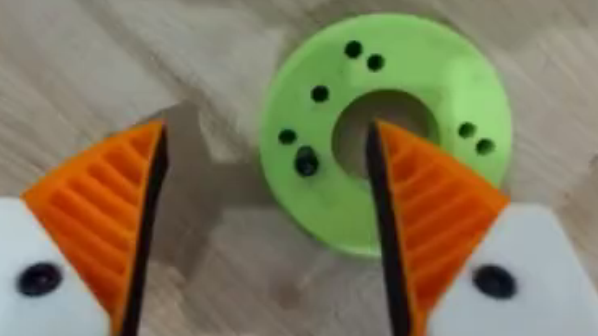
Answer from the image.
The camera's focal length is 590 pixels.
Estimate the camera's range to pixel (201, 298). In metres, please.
0.244 m

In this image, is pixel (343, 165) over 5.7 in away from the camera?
Yes

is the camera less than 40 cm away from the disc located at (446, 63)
Yes

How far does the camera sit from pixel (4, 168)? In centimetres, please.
23.0 cm

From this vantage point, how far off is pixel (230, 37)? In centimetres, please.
22.3 cm

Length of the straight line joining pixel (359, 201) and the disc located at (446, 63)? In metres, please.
0.057 m

